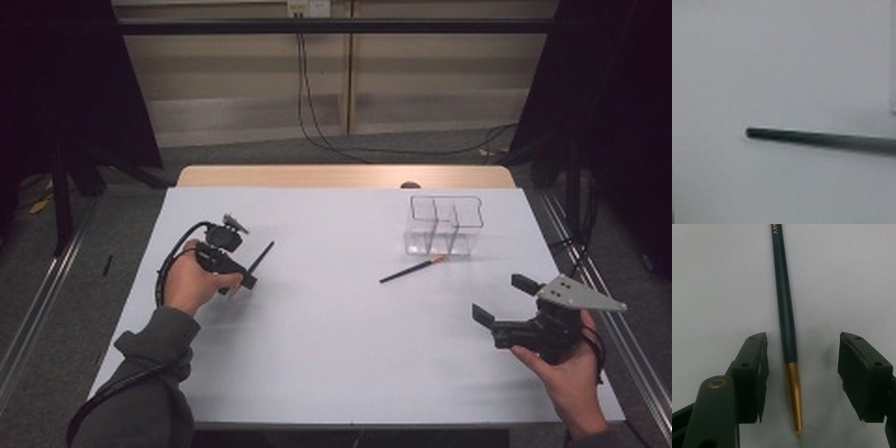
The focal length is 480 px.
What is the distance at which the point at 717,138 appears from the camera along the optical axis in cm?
29.4

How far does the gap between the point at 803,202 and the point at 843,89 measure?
0.107 meters

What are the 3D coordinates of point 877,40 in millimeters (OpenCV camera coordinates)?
(74, -56, 378)

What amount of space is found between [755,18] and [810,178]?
216 millimetres

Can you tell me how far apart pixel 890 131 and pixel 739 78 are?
12.1 cm

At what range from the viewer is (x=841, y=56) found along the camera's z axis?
1.188 ft

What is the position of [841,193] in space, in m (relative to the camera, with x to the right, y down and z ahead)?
(0.030, 0.042, 0.242)

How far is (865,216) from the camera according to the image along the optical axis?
0.228 metres

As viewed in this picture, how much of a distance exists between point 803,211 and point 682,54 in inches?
7.87

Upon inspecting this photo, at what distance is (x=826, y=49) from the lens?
373mm

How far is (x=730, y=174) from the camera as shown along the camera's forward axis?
26.5 cm

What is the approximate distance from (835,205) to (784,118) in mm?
82

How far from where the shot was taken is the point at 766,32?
0.409 metres

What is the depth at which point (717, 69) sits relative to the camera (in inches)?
14.26

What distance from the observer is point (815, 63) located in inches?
14.06

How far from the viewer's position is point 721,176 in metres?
0.264

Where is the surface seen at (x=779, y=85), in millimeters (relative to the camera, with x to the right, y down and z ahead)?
(-2, -18, 336)
